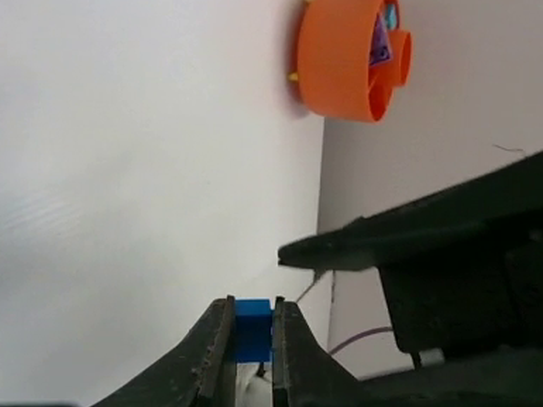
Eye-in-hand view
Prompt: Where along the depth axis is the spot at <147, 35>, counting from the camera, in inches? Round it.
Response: Depth: 16 inches.

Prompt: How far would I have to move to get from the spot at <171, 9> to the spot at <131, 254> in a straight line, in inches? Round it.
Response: Around 7 inches, point to point.

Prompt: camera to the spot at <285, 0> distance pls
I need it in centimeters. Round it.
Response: 60 centimeters from the camera.

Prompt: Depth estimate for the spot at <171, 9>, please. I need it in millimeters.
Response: Roughly 417 millimeters from the viewpoint.

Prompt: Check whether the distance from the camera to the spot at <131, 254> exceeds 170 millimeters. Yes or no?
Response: Yes

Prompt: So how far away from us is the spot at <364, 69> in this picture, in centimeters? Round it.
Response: Maybe 58 centimeters.

